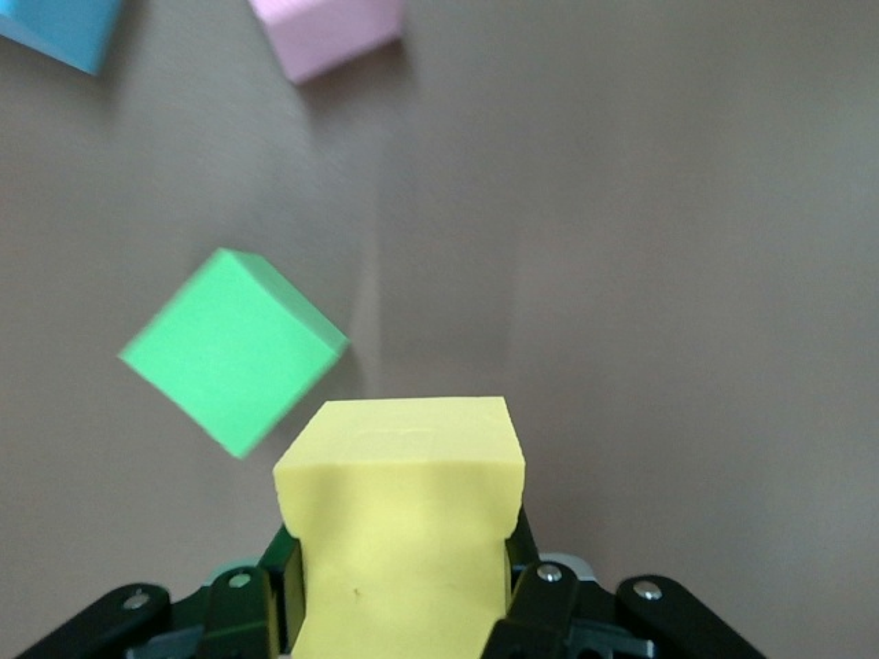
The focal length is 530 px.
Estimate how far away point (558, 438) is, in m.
0.290
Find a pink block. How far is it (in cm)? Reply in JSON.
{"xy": [316, 35], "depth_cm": 22.8}
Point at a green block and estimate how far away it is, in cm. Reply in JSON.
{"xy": [236, 349], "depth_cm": 21.1}
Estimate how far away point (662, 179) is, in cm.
28.1
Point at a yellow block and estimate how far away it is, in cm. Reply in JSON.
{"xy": [401, 490], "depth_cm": 12.9}
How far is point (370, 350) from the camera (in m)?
0.275
